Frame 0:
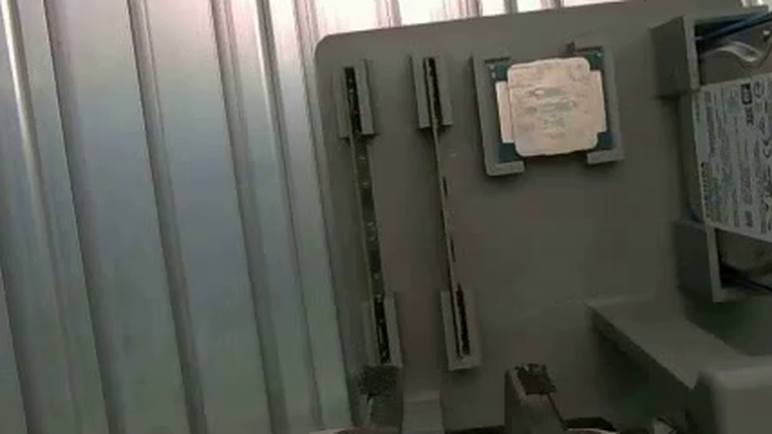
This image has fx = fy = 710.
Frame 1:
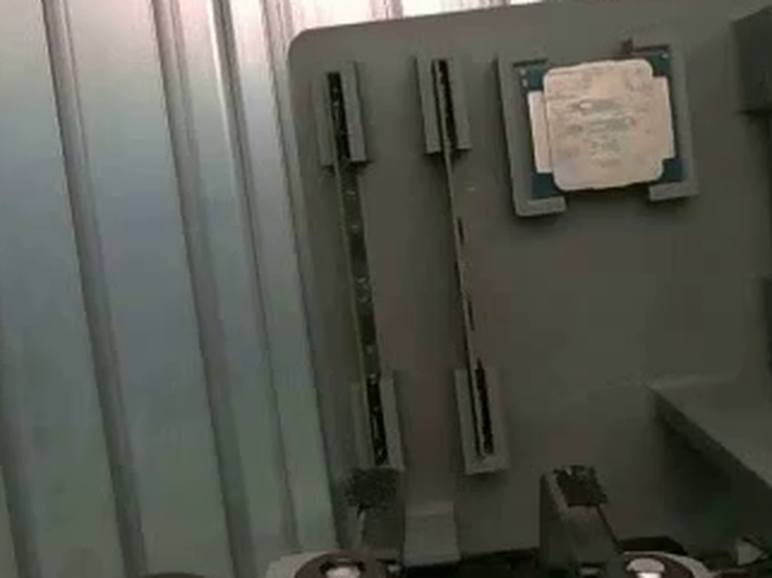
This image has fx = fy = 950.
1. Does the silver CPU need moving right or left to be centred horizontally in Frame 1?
left
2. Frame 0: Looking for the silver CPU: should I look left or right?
right
